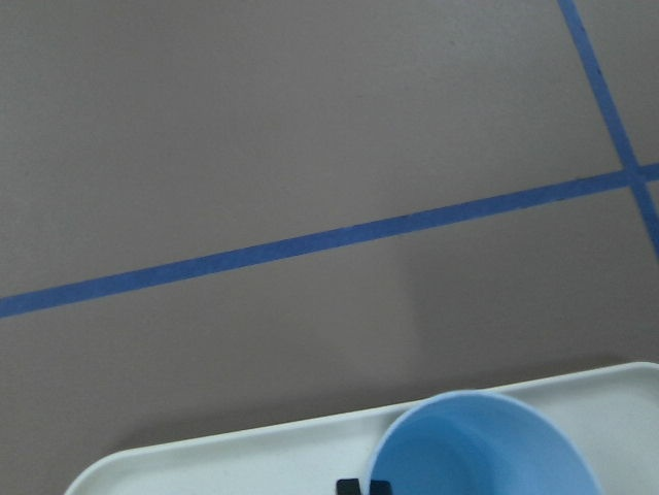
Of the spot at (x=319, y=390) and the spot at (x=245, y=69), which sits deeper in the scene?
the spot at (x=245, y=69)
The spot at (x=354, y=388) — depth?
23.6 centimeters
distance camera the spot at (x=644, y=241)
26.1 centimeters
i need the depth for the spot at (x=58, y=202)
25.3 centimeters
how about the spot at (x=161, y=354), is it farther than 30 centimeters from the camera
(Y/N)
N
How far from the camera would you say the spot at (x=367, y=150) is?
26.8 centimeters
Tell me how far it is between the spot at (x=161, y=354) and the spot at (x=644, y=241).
26.2 centimeters
